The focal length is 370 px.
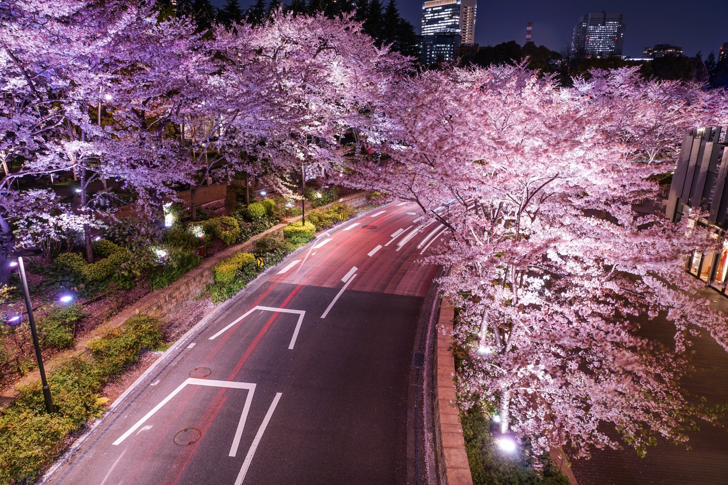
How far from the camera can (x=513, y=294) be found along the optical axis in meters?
8.77

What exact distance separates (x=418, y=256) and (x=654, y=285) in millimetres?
12722

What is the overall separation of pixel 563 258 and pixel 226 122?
14946mm

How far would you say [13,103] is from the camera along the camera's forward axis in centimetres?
1281

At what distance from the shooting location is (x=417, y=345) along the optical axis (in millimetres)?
12859

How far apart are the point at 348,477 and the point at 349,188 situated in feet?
82.1

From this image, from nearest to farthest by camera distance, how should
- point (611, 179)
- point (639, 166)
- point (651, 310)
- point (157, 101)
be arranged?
point (611, 179) → point (651, 310) → point (639, 166) → point (157, 101)

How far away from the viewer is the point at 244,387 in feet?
34.7

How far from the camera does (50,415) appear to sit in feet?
28.0

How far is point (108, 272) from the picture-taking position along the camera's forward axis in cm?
1352

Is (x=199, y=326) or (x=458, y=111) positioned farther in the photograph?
(x=199, y=326)

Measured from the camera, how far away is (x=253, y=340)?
12.8m

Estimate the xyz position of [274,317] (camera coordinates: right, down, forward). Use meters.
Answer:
(-3.48, 2.91, 14.30)

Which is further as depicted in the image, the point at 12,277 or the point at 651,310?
the point at 12,277

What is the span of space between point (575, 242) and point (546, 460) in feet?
15.2

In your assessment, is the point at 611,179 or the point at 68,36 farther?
the point at 68,36

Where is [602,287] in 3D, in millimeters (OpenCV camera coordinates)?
(5508, 1036, 8500)

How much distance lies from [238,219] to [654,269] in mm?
18375

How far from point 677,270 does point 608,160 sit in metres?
2.70

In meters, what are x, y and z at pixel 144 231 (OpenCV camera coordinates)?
(-9.15, -0.45, 15.32)

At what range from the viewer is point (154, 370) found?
11203mm

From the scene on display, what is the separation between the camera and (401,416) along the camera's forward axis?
32.1 feet

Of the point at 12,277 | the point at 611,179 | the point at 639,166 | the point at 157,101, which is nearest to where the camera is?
the point at 611,179
